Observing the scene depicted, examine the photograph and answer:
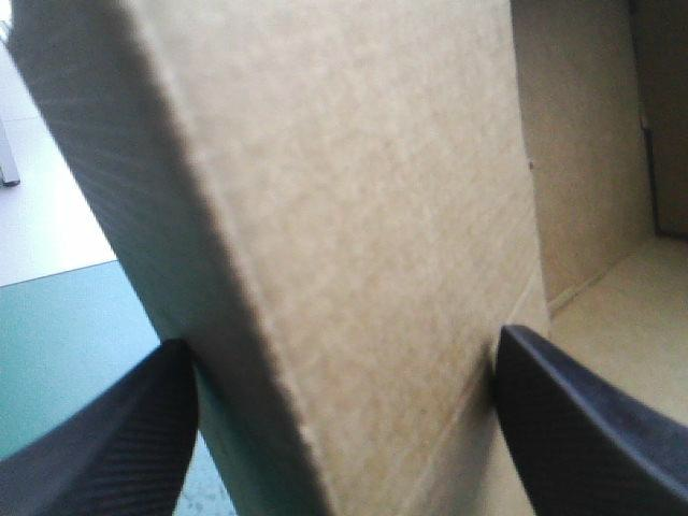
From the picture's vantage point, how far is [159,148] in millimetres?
67

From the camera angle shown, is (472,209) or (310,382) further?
(472,209)

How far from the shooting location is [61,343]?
1.638 feet

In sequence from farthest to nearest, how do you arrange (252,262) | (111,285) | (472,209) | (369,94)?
1. (111,285)
2. (472,209)
3. (369,94)
4. (252,262)

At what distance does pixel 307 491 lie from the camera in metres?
0.085

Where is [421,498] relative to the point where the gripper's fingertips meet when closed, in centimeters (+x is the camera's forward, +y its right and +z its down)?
(-2.1, 1.4, 1.8)

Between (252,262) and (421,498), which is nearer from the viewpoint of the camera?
(252,262)

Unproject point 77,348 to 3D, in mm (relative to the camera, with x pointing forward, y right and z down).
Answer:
(497, -242, 109)

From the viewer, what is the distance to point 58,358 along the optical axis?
0.487 meters

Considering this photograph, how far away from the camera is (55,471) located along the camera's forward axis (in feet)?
0.230

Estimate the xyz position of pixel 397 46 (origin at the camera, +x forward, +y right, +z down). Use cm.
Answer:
(9.6, 1.0, -3.3)

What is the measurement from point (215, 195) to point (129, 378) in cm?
5.0

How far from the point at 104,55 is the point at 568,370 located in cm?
8.8

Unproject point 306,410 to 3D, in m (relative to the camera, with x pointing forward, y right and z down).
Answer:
(0.076, -0.005, 0.025)

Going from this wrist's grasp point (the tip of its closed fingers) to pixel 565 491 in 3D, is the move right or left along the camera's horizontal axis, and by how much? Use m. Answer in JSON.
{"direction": "right", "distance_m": 0.036}

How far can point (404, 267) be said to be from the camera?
0.315 feet

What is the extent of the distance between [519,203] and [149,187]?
10.5 centimetres

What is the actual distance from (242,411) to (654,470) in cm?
6.7

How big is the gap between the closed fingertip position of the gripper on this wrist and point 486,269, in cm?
4.1

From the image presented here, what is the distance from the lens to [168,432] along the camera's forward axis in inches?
3.93

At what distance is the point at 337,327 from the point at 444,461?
0.151ft

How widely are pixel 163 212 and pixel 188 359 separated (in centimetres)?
4.3

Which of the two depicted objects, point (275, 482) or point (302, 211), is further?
point (275, 482)

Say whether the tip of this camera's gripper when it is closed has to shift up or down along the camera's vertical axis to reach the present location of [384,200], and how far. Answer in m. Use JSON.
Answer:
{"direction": "up", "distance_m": 0.037}

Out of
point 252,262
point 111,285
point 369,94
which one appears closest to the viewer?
point 252,262

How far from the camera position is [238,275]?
69 millimetres

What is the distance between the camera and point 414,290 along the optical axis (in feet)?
0.324
